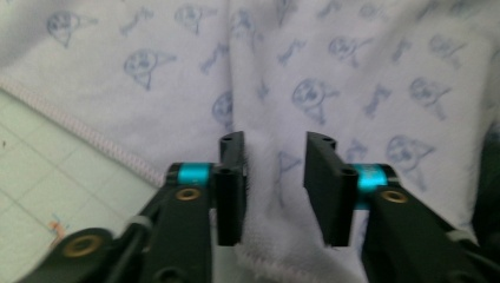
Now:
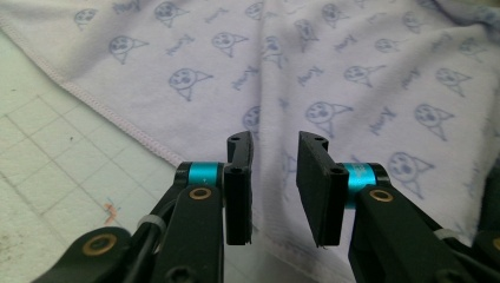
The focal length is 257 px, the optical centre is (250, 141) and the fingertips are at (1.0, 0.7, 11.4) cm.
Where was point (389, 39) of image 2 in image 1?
[374, 5]
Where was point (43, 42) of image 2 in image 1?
out of view
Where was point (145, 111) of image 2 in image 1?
[95, 104]
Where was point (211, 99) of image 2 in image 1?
[175, 86]
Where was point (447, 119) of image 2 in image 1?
[444, 94]
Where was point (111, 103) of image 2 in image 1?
[52, 96]
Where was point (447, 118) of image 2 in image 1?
[444, 93]
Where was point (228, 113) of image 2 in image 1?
[194, 102]
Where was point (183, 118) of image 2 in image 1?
[141, 111]
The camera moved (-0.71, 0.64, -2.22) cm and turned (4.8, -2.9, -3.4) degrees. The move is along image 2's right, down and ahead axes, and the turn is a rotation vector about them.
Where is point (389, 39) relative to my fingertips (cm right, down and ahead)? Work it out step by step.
In image 1: (374, 5)
Lens distortion: small
Without the rotation = (374, 5) rotated by (-4.8, 2.9, 3.4) degrees = (392, 36)
Parallax in x = 392 − 389 = 3 px, too small to triangulate
Depth ≈ 22.5 cm
Right of the camera = (x − centre x) × depth ÷ focal length = (389 − 250) × 22.5 ÷ 257 = 12.2 cm
Down from the camera = (y − centre y) × depth ÷ focal length = (39 − 141) × 22.5 ÷ 257 = -8.9 cm
From the fingertips = (right, down, depth) − fingertips = (12.2, -8.9, 22.5) − (1.0, 0.7, 11.4) = (11.2, -9.6, 11.1) cm
If I closed now, would that point be between the fingertips? no
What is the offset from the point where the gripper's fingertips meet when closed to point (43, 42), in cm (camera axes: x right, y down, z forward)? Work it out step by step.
In image 1: out of view, so can't triangulate
Depth ≈ 18.7 cm
Right of the camera ≈ -15.2 cm
Down from the camera ≈ -7.3 cm
From the fingertips = (right, down, depth) − fingertips = (-15.2, -7.3, 18.7) − (1.0, 0.7, 11.4) = (-16.2, -8.0, 7.3) cm
If I closed now, would that point be between the fingertips? no
